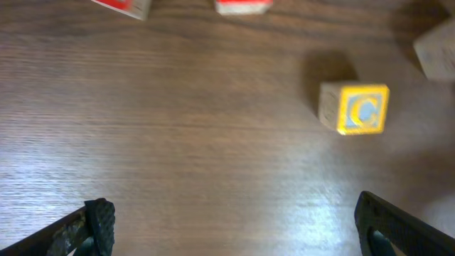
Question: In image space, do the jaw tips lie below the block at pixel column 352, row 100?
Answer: yes

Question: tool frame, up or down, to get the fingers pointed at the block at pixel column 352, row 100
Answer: up

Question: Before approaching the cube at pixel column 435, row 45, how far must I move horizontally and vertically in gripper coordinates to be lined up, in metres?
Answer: right 0.135 / up 0.055

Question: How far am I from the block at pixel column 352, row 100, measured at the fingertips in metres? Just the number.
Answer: 0.106

